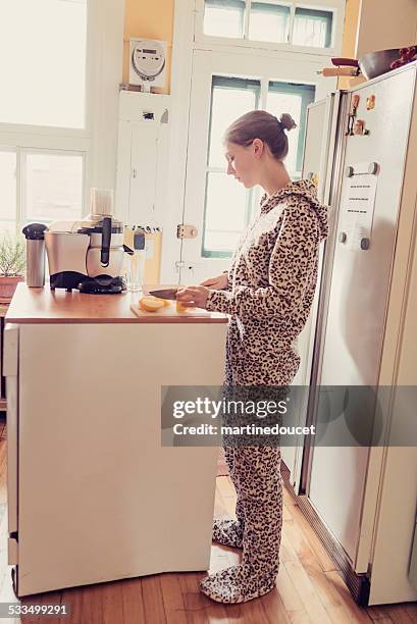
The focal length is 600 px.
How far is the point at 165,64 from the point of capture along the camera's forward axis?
3.02m

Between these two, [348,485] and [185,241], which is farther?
[185,241]

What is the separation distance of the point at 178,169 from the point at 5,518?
74.0 inches

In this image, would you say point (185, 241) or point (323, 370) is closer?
point (323, 370)

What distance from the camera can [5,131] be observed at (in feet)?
9.98

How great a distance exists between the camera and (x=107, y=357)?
1729 millimetres

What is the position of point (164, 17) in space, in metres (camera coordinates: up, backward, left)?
(1.47, -2.99, 0.22)

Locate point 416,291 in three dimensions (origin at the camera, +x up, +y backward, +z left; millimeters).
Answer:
(60, -1733, -602)

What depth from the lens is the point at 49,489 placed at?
1.77 metres

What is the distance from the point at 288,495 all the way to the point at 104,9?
2.45m

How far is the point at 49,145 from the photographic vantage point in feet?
10.2

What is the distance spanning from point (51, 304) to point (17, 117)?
164 centimetres

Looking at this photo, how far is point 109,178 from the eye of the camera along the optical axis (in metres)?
3.09

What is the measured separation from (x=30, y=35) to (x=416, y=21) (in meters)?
1.88

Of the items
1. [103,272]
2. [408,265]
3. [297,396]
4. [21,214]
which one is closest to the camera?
[408,265]

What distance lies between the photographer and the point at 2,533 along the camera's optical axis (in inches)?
83.0

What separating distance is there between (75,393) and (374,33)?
1727mm

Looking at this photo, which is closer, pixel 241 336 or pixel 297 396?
pixel 241 336

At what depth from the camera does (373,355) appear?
1818 millimetres

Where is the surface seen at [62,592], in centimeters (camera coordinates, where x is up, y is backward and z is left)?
(-88, -188, 46)

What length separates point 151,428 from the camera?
72.0 inches

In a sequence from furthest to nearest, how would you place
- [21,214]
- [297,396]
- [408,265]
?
1. [21,214]
2. [297,396]
3. [408,265]

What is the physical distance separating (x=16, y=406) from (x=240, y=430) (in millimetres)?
676
